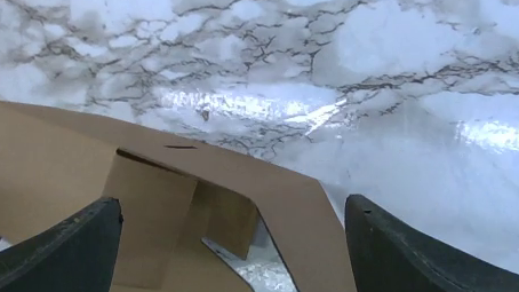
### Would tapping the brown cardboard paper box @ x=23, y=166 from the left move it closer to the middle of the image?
Yes

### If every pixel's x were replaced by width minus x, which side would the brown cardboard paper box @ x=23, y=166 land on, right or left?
Right

